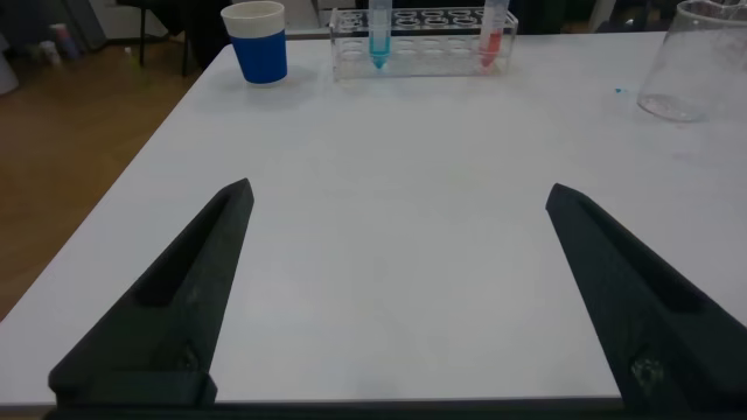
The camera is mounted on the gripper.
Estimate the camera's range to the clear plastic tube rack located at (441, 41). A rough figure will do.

About 49 cm from the camera.

